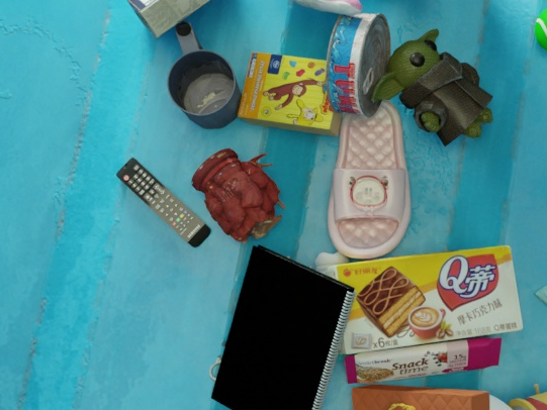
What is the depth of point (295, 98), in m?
1.186
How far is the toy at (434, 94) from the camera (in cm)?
119.5
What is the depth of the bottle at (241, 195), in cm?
118.1
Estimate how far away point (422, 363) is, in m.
1.158
